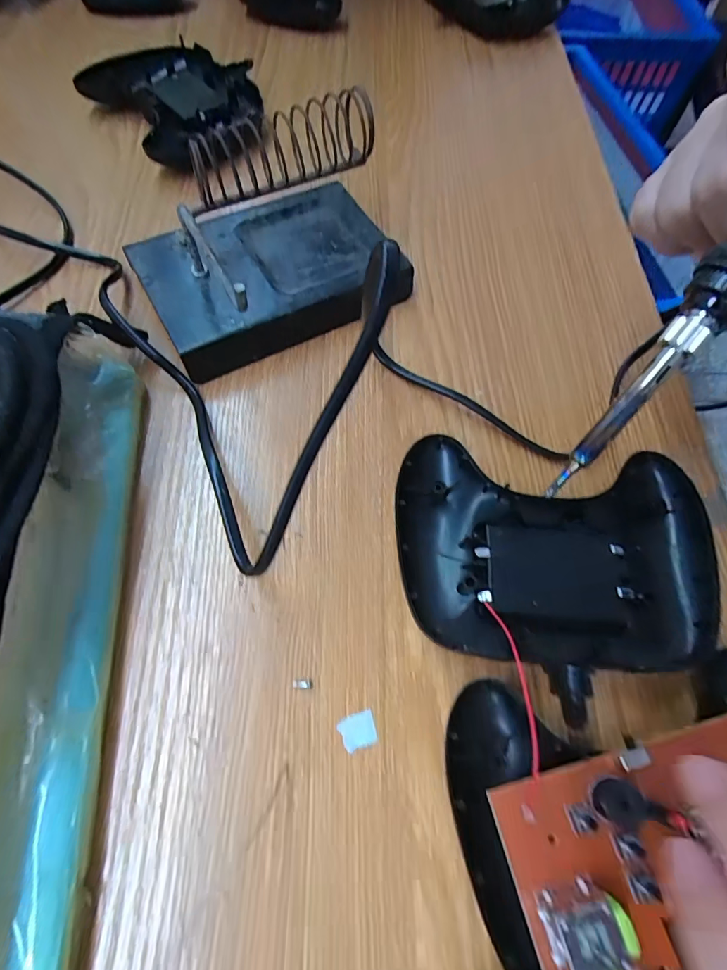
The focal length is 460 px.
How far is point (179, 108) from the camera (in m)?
0.30
